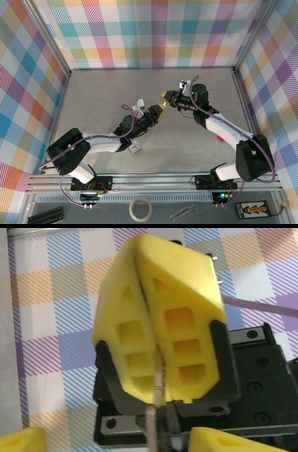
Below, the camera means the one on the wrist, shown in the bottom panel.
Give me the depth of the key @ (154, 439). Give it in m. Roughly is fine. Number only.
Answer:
0.13
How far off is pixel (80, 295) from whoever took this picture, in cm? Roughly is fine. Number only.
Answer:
70
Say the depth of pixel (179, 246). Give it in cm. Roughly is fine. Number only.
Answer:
11
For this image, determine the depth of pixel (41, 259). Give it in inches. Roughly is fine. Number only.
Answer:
28
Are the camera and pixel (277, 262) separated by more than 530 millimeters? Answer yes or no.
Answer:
Yes.
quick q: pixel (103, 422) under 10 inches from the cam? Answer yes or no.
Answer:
Yes.
